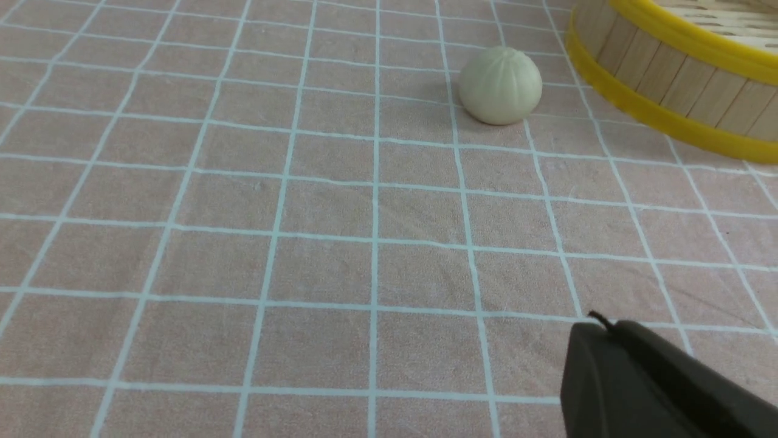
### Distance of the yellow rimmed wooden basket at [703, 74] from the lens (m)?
Roughly 0.333 m from the viewpoint.

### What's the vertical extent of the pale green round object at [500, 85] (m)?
Its top is 0.038 m up.

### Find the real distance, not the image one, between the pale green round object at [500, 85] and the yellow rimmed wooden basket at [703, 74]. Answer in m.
They're about 0.123 m apart.

